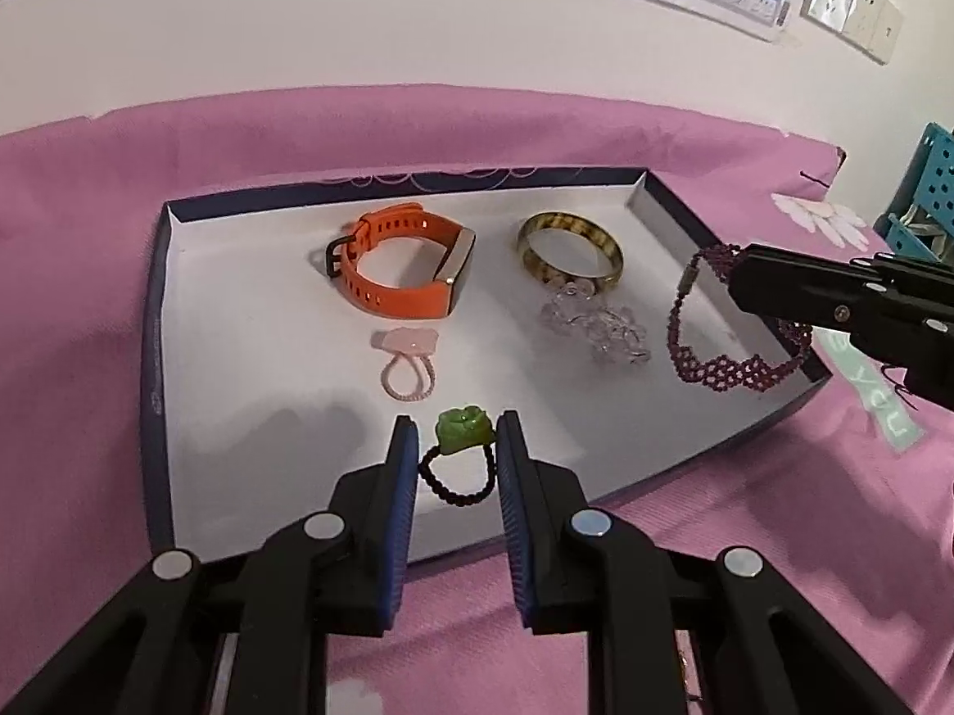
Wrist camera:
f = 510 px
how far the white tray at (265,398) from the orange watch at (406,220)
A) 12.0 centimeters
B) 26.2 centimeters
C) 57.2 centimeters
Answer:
A
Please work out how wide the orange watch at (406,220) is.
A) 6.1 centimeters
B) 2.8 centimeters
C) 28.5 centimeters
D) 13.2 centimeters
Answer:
A
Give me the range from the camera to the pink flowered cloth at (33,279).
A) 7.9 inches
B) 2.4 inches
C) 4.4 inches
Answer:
A
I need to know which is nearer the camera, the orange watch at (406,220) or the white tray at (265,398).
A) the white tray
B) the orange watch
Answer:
A
